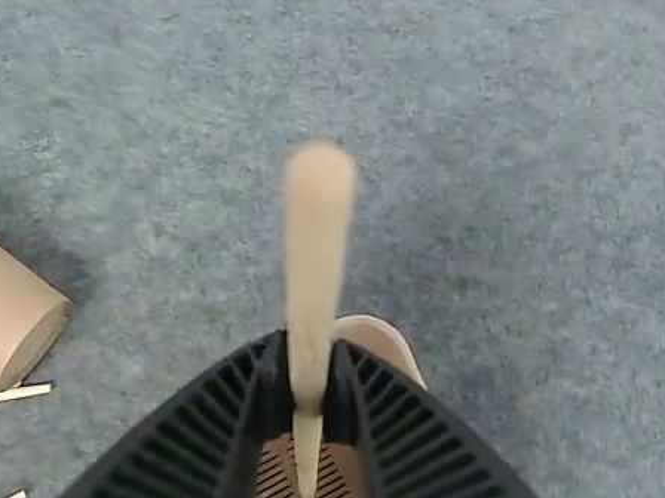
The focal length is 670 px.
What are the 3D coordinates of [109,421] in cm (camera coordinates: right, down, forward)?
(-11.5, 8.9, 35.0)

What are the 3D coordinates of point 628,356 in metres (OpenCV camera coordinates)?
(0.175, 0.064, 0.390)

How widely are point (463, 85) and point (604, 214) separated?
0.13 meters

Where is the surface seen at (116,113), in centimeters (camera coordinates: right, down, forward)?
(-13.4, -8.5, 42.4)

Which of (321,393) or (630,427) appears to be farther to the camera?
(630,427)

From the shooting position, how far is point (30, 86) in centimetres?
43.2

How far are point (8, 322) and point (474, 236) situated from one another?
0.26m

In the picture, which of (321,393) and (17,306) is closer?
(321,393)

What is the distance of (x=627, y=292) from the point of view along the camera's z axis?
40.5 centimetres

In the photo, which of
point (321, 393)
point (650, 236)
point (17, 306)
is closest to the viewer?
point (321, 393)

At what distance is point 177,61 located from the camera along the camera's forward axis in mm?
442

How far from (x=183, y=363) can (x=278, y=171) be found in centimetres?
12.9

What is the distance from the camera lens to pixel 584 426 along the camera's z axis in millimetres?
373

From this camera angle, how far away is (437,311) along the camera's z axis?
1.275 ft

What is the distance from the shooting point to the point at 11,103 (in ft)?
1.40

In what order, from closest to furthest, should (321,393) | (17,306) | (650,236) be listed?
(321,393) → (17,306) → (650,236)

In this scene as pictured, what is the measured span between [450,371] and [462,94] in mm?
190

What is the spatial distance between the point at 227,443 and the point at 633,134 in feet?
1.40

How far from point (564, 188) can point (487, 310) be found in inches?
4.04

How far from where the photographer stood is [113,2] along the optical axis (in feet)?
1.49

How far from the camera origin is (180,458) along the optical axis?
0.324 feet

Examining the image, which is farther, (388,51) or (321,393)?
(388,51)

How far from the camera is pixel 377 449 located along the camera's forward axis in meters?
0.10
